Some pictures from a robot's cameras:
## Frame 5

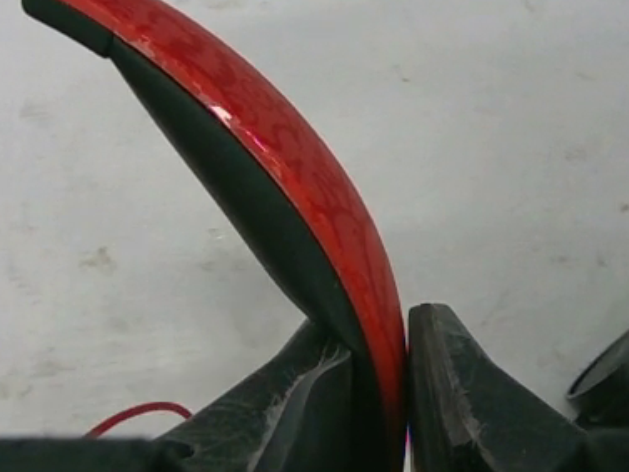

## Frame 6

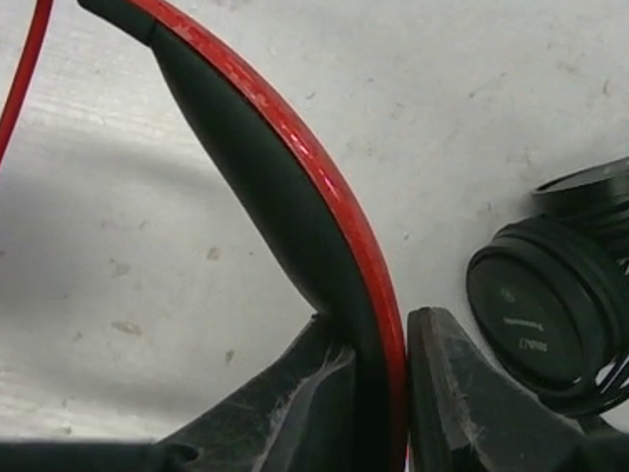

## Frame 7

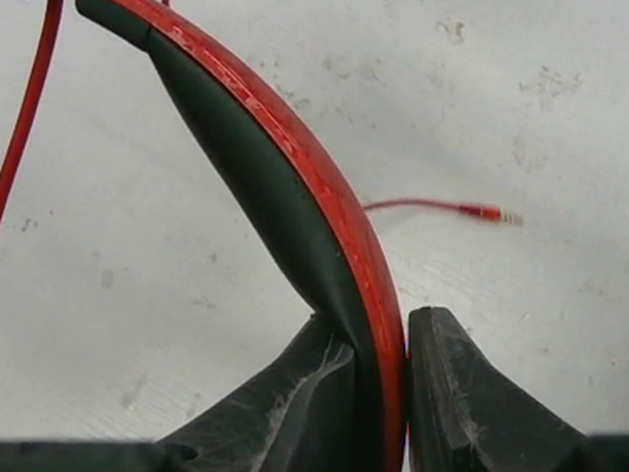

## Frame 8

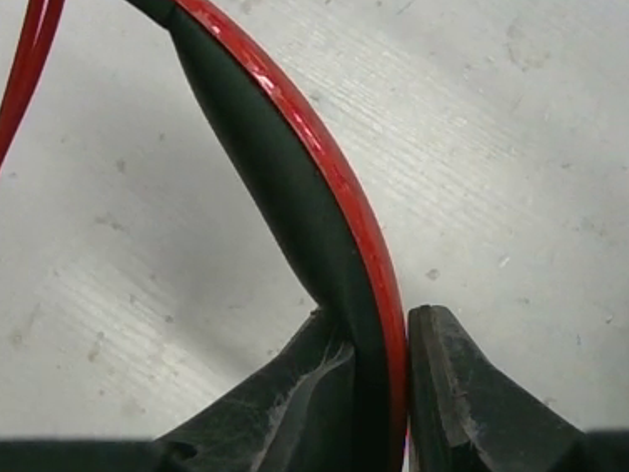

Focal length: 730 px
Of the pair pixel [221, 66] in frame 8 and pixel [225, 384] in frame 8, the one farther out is pixel [225, 384] in frame 8.
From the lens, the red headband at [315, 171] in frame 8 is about 11.5 centimetres away.
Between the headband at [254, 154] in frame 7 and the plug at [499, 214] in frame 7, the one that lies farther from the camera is the plug.
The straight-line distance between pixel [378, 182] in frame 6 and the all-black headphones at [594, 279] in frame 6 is 10.2 centimetres.
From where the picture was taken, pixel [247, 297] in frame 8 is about 33.8 centimetres away.
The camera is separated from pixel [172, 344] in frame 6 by 30.4 centimetres.
